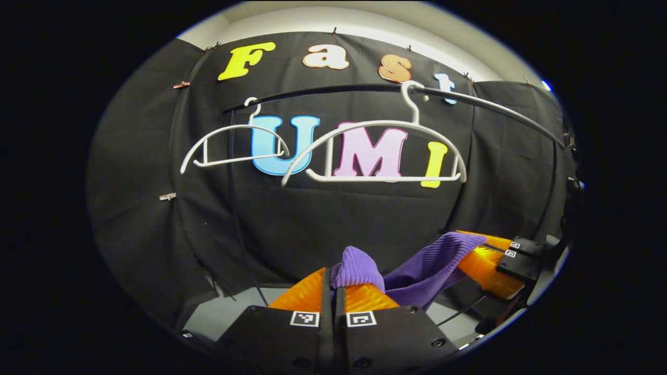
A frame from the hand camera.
Who's closer to the camera, the spot at pixel (271,272) or the spot at pixel (398,310)? Tell me briefly.
The spot at pixel (398,310) is closer to the camera.
What distance separates the spot at pixel (257,94) from the camera? Tell me briefly.
Around 60.1 cm.
If I'm looking through this camera, how far away is the spot at pixel (311,193)? Tell me briefly.
Roughly 78.3 cm from the viewpoint.
How far is the spot at pixel (347,160) from me, looking through this camera? Tell me briefly.
Estimated at 75.7 cm.
Could you work out the distance between the spot at pixel (398,310) and the spot at pixel (384,262)? Tell me briefly.
About 106.2 cm, straight-line.
